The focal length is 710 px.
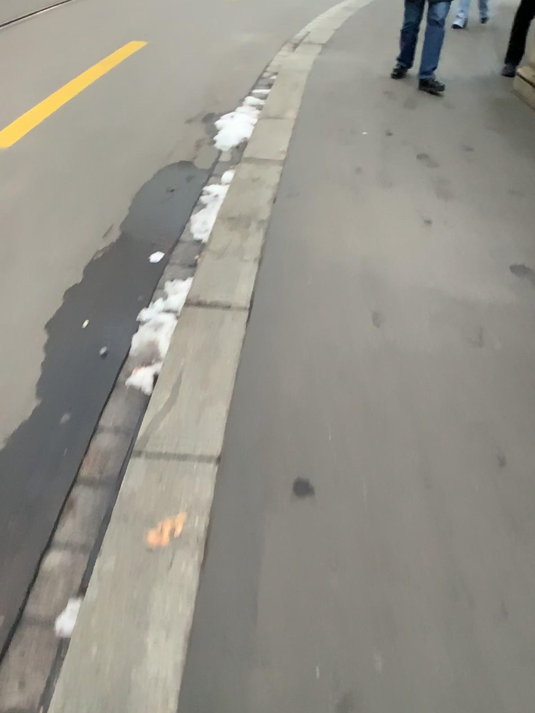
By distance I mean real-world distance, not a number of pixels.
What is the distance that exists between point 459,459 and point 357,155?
2.49 meters

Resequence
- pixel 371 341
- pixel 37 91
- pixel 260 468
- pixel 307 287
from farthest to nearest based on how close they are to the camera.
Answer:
pixel 37 91 → pixel 307 287 → pixel 371 341 → pixel 260 468

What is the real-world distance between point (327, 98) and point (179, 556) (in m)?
4.03

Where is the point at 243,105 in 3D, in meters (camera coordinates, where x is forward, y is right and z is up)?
(4.90, -0.16, 1.72)

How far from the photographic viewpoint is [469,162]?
156 inches

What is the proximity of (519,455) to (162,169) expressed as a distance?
272cm

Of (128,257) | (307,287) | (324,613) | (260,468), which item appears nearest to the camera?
(324,613)

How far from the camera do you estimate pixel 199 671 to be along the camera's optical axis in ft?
4.59

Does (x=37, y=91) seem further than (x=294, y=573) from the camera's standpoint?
Yes

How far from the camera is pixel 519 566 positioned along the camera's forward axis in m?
1.64

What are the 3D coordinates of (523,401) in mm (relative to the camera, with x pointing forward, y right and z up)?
(2170, 785, -139)

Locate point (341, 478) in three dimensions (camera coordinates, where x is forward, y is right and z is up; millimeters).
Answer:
(1860, 194, -322)

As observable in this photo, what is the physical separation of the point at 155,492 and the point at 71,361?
788 mm

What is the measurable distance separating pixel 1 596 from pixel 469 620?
1.05 meters

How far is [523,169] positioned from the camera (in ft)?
12.9

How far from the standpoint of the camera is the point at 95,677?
1390 millimetres

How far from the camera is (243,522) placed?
1.73m

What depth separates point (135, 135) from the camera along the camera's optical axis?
174 inches

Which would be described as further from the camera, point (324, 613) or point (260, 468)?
point (260, 468)

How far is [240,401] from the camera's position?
2121 millimetres

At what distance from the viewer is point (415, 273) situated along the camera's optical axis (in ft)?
9.33

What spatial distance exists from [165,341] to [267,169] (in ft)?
5.38

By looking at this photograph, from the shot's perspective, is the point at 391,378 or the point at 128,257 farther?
the point at 128,257
